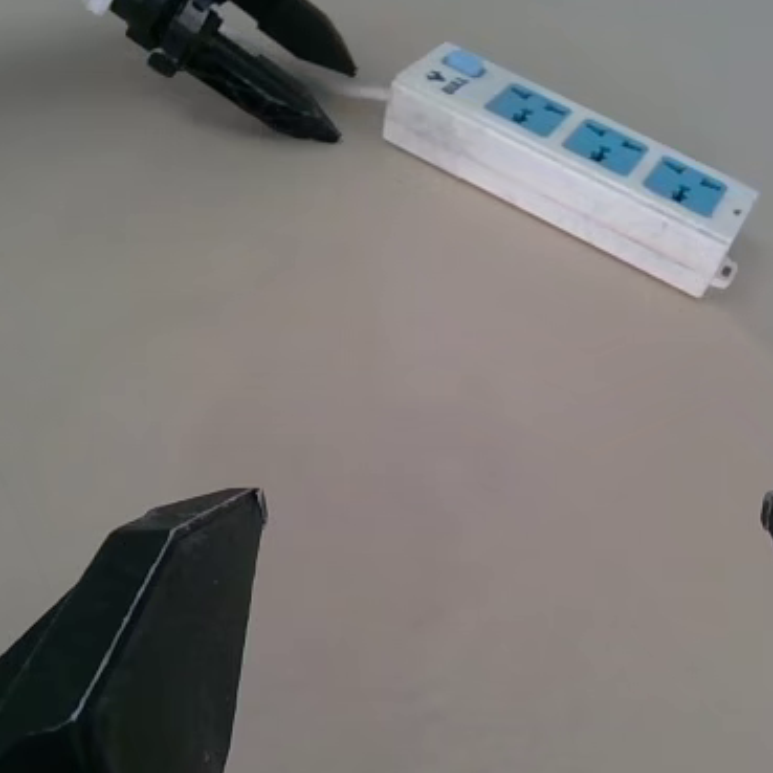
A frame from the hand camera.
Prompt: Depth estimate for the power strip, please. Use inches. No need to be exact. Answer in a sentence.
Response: Looking through the camera, the power strip is about 14 inches away.

